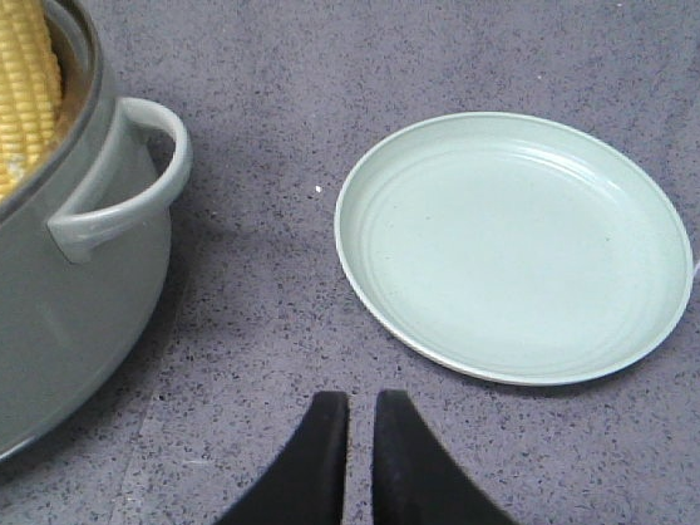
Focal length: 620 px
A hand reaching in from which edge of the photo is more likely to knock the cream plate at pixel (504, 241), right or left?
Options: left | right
right
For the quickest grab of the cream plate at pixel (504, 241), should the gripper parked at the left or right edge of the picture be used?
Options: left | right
right
